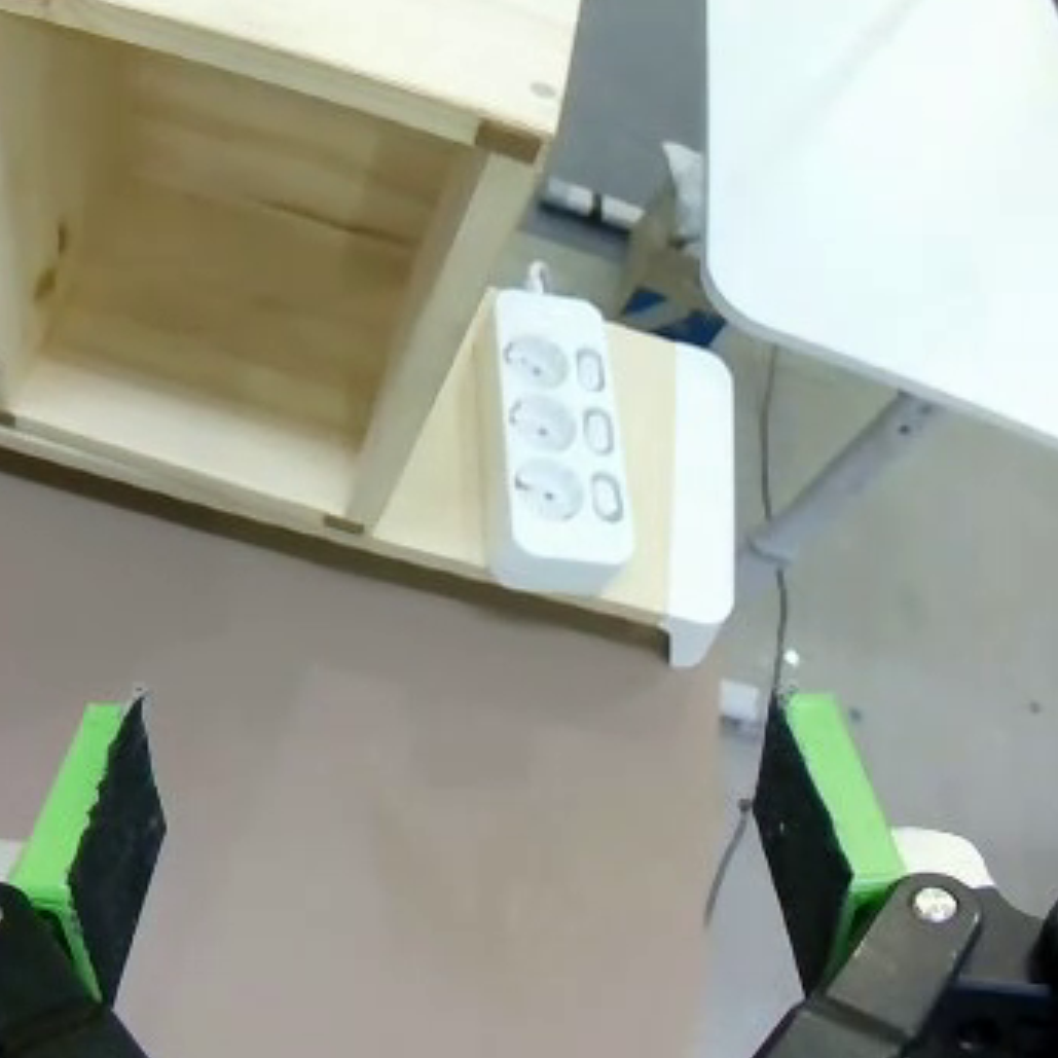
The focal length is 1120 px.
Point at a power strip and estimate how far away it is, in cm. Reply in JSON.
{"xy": [559, 433], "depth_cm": 59.8}
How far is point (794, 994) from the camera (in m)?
1.401
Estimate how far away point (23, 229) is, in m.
0.474
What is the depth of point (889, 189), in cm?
100.8
